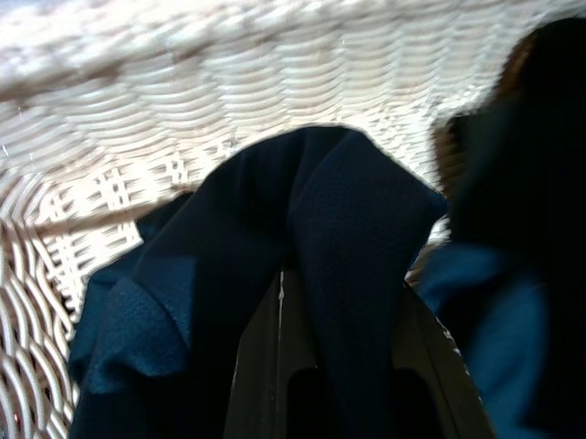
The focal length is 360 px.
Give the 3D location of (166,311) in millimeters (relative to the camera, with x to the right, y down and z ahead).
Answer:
(-28, 20, 80)

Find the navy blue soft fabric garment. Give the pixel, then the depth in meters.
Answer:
(343,256), 0.077 meters

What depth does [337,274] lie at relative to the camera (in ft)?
0.248

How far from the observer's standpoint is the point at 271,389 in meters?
0.065

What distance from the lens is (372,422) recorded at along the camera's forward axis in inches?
2.53

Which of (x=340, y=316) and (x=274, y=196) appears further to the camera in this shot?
(x=274, y=196)

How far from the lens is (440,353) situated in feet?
0.231

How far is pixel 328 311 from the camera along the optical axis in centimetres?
7.3

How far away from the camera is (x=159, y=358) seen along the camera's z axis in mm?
80

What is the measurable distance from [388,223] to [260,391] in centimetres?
4.5

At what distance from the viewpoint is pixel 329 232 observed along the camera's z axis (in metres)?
0.079

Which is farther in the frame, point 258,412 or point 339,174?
point 339,174

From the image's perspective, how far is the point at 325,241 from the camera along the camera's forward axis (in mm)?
78

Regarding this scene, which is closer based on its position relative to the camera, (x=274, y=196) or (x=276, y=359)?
(x=276, y=359)

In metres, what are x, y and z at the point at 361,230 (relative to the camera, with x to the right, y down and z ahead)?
(0.016, 0.002, 0.079)

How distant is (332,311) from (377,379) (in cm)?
1.5

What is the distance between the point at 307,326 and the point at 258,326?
1.1cm
